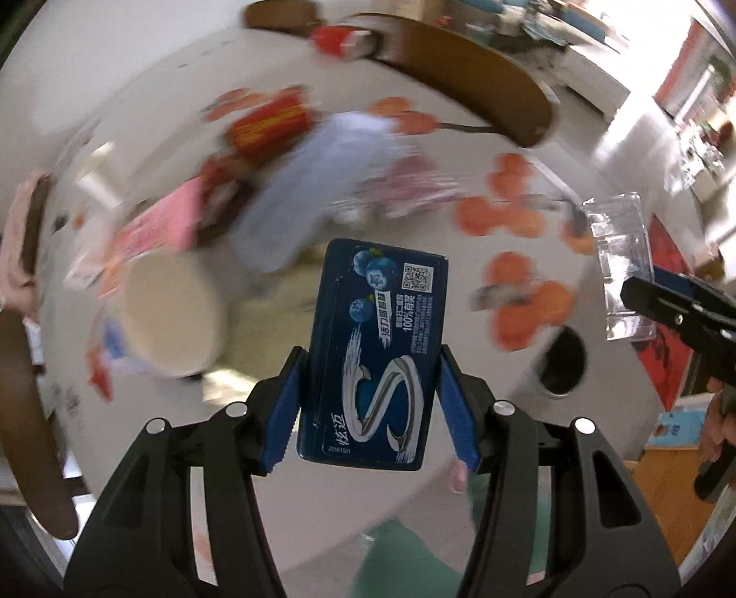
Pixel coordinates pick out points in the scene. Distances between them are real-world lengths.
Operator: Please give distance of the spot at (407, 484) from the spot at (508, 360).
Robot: ~13.3 centimeters
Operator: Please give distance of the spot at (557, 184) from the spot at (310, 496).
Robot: ~43.0 centimeters
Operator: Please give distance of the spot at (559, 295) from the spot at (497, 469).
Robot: ~24.6 centimeters
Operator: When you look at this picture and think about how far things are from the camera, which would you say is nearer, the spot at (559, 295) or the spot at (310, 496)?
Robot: the spot at (310, 496)
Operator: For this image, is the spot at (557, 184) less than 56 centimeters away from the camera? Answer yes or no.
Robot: yes
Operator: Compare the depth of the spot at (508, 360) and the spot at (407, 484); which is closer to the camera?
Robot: the spot at (407, 484)
